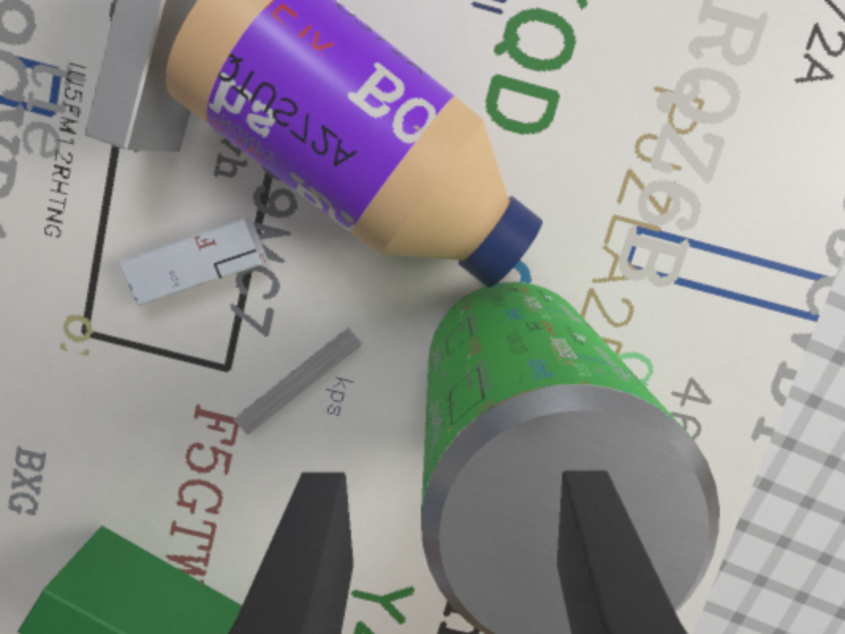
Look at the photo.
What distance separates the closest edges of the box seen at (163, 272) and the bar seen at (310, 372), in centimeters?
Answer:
4.0
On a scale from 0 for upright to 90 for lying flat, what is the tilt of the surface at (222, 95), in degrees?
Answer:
57
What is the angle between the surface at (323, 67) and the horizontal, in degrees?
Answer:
19
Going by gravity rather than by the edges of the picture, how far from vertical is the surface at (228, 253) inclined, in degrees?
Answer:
90
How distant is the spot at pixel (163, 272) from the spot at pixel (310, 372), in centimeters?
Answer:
6.8
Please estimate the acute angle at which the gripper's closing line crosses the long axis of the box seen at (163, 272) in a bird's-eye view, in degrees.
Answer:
18
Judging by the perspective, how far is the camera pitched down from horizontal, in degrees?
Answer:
76
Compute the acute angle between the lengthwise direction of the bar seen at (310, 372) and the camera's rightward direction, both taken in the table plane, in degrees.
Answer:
39
